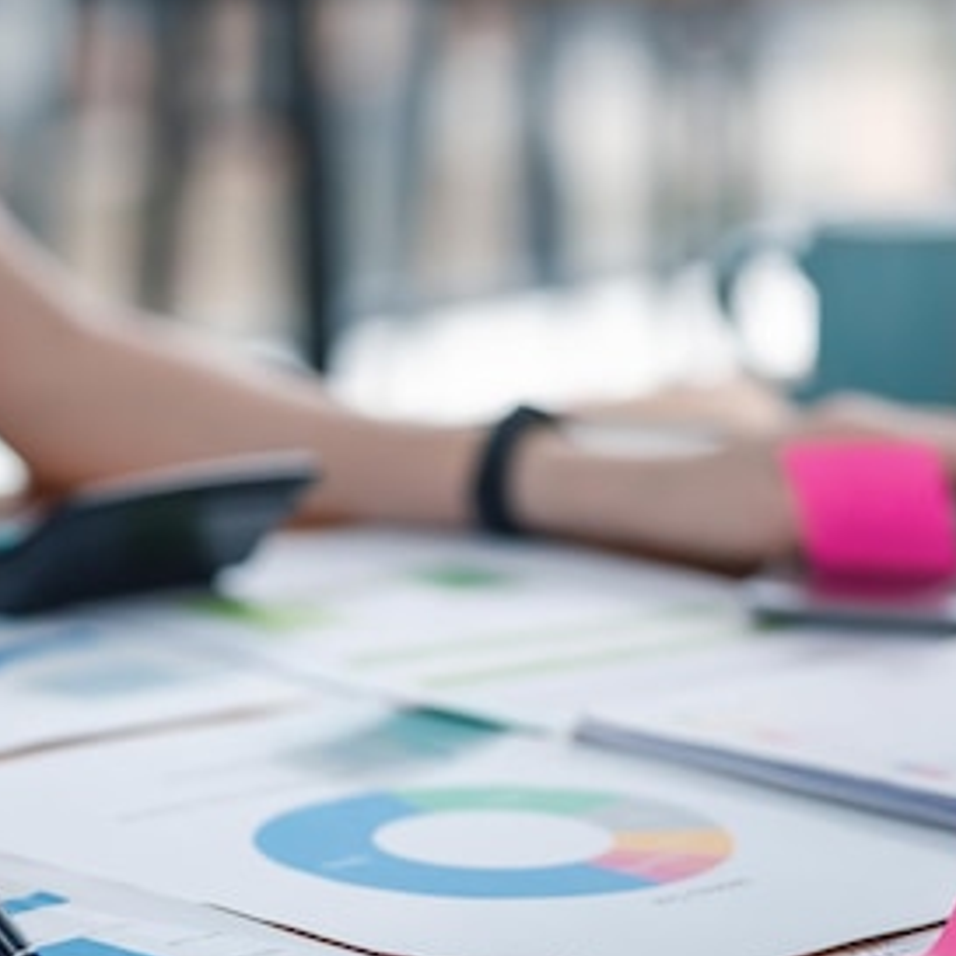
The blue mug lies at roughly 1.80 m from the camera.
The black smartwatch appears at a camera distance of 1.66 m.
